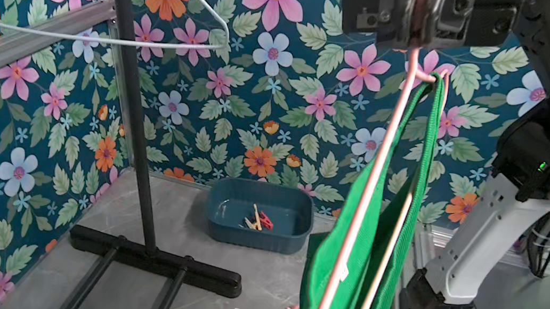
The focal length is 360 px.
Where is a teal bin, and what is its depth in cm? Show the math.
Pixel: (285, 203)
Endpoints: (207, 205), (311, 224)
Size in the image = sqrt((311 - 207)**2 + (224 - 205)**2) = 106 px
True size ~ 26.0 cm
Depth = focal length * true size / size in the image = 360 * 26.0 / 106 = 88.3 cm
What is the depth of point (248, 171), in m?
1.002
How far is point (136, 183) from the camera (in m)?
0.990
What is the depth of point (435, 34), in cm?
18.5
